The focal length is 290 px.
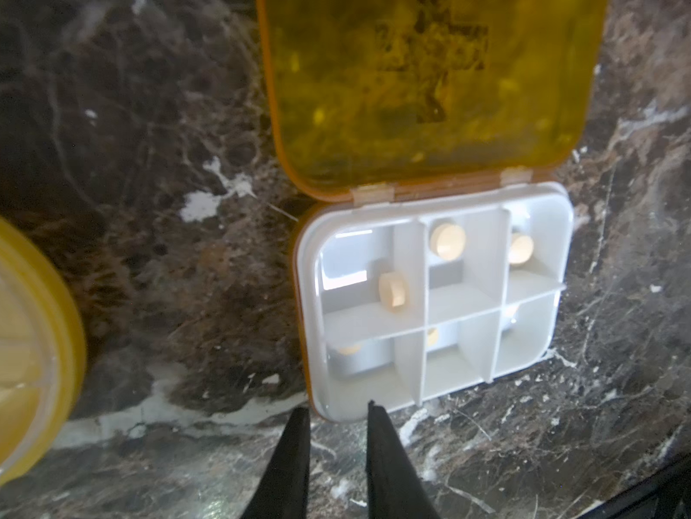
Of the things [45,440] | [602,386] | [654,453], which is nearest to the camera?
[45,440]

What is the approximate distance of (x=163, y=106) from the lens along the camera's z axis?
7.1cm

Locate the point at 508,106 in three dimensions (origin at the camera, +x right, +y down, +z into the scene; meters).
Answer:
(0.056, -0.049, 0.102)

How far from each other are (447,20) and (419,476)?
0.167 meters

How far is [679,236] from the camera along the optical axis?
0.153 m

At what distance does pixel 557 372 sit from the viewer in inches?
5.84

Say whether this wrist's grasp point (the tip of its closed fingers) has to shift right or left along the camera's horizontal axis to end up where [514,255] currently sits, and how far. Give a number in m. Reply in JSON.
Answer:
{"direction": "right", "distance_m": 0.062}

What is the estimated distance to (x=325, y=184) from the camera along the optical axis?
0.088 m

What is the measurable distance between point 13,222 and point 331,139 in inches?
3.22

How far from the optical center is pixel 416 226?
0.083 m

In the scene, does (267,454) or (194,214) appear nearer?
(194,214)

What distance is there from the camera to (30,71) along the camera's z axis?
62mm

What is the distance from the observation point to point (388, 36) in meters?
0.084

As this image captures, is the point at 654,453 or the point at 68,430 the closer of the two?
the point at 68,430

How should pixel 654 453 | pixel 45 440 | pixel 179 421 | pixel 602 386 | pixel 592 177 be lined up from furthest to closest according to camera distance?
pixel 654 453
pixel 602 386
pixel 592 177
pixel 179 421
pixel 45 440

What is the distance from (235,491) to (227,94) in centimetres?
12.4

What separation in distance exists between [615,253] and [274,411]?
16.5 centimetres

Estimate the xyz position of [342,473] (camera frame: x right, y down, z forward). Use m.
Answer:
(-0.002, 0.082, 0.119)

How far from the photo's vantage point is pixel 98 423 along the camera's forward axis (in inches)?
3.30

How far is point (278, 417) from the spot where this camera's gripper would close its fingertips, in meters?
0.022

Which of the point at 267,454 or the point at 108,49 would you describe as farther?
the point at 267,454

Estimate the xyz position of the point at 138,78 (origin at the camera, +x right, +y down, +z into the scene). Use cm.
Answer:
(-5.0, -4.1, 6.8)

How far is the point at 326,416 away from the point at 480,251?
6.9 centimetres

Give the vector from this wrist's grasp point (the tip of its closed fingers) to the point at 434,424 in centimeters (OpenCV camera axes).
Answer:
(4.2, 1.7, 3.4)

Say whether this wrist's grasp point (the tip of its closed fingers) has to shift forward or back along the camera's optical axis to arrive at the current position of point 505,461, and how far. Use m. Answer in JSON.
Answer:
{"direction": "forward", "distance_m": 0.058}

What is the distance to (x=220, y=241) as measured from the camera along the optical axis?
0.083 meters

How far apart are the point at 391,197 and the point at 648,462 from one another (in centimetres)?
27.3
